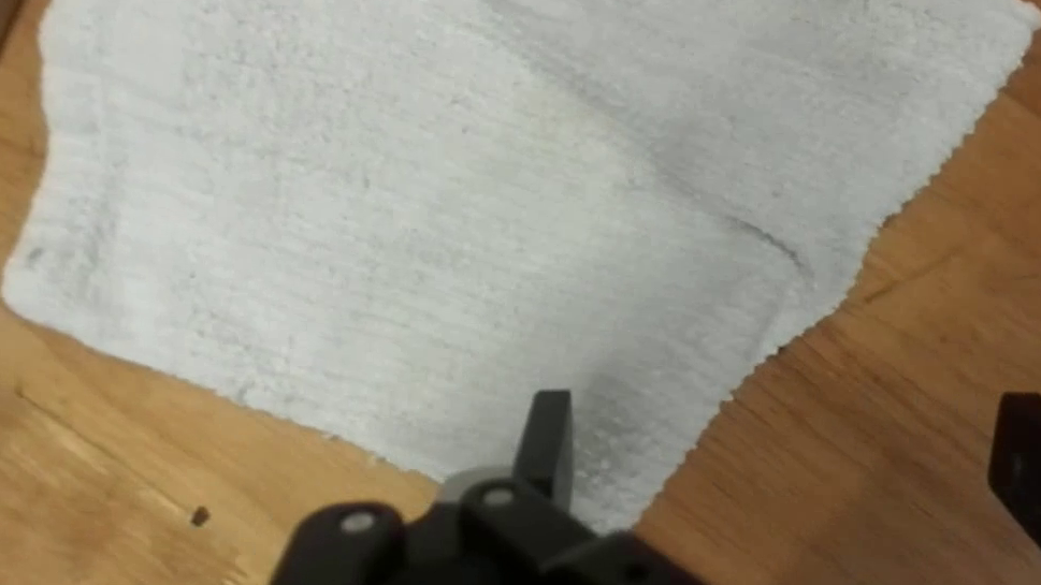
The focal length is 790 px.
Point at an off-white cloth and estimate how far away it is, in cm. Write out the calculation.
Position in the image: (478, 162)
Endpoints: (26, 223), (879, 223)
Apparent size = 879 - 26 = 853 px
Actual size: about 23.3 cm
Distance from the camera = focal length * actual size / apparent size = 790 * 23.3 / 853 = 21.6 cm
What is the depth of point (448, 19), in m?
0.213
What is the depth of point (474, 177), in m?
0.218
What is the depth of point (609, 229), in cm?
21.7
